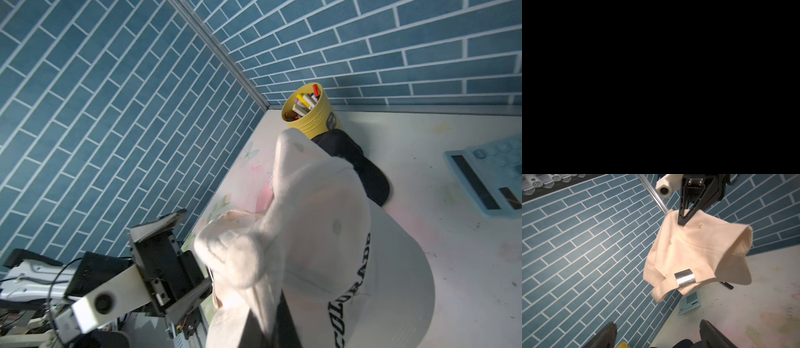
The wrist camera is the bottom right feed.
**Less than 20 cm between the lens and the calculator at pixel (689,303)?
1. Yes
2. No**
2

